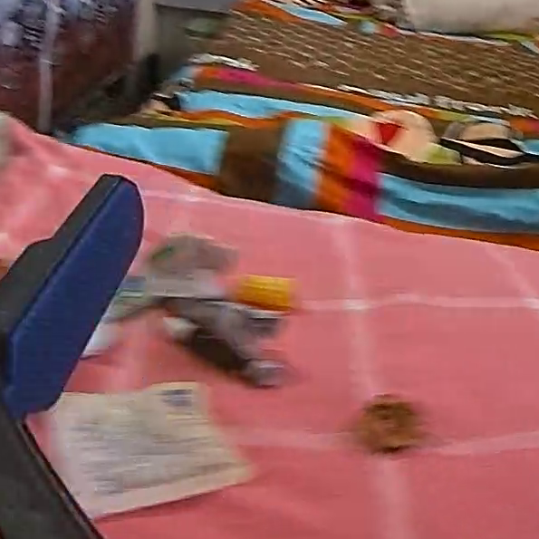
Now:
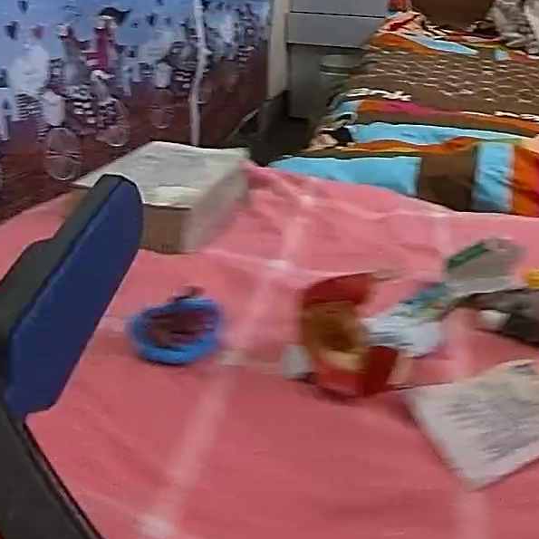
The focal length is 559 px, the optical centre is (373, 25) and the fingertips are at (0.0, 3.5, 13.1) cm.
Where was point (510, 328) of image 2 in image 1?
[197, 342]
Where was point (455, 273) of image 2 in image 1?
[155, 269]
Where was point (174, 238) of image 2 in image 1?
out of view
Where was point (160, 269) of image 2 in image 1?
out of view
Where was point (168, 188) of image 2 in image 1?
out of view
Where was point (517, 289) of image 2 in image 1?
[209, 298]
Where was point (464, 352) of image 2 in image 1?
[135, 362]
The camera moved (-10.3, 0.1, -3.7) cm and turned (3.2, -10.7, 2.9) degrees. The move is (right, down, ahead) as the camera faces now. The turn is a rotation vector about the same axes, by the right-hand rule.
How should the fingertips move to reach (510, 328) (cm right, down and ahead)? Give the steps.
Same point in image 1: (197, 342)
Lens distortion: too large to triangulate
Estimated depth: about 24.7 cm
Right of the camera: about 6.9 cm
Down from the camera: about 15.4 cm
Offset = (right, down, depth) - fingertips = (6.9, 15.4, 24.7) - (0.0, 3.5, 13.1) = (6.9, 11.9, 11.6) cm
Would the fingertips close on that exact spot? no
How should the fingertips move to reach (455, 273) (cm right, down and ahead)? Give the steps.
Same point in image 1: (155, 269)
Lens distortion: too large to triangulate
Estimated depth: about 28.8 cm
Right of the camera: about 4.6 cm
Down from the camera: about 13.8 cm
Offset = (right, down, depth) - fingertips = (4.6, 13.8, 28.8) - (0.0, 3.5, 13.1) = (4.6, 10.3, 15.7) cm
Would the fingertips close on that exact spot? no
